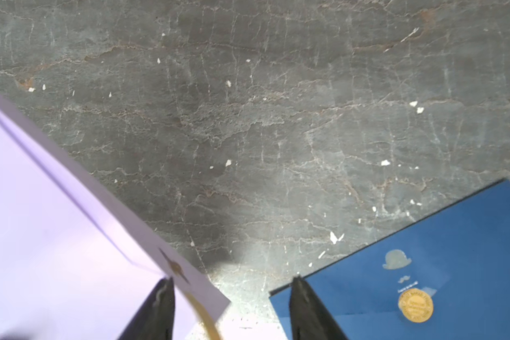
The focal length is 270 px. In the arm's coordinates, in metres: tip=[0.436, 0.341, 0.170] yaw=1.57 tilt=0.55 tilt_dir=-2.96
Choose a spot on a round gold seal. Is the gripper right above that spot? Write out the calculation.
Round gold seal: at (415, 306)
Where the gripper would land: (255, 210)
Gap right in the image ~ 0.135 m
Gap up in the image ~ -0.071 m
Image right, in the arm's axes = (cos(yaw), sin(yaw)) = (cos(1.57), sin(1.57)) = (0.001, 1.000)
Image up, in the arm's axes = (-sin(yaw), cos(yaw)) = (-1.000, 0.001)
Move = gap right * image right + gap up * image up = 0.135 * (0.001, 1.000) + (-0.071) * (-1.000, 0.001) = (0.071, 0.135) m
Target = tip + move = (0.436, 0.341) + (0.071, 0.135) = (0.507, 0.476) m
Distance to move = sqrt(0.071**2 + 0.135**2) = 0.153 m
Lined up (within 0.02 m)? 0.153 >= 0.02, so no
